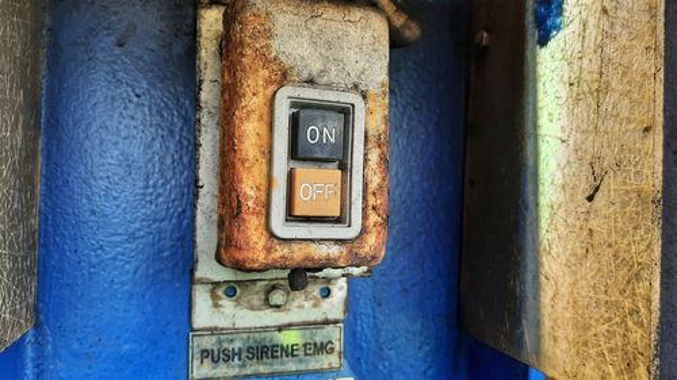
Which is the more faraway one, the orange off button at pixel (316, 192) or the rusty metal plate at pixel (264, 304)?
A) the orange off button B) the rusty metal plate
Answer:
B
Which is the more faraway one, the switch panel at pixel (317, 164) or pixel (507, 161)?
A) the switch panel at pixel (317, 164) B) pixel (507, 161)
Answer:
B
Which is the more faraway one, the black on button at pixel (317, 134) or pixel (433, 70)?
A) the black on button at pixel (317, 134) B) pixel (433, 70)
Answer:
B
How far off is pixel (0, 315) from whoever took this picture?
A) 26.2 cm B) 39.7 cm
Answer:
B
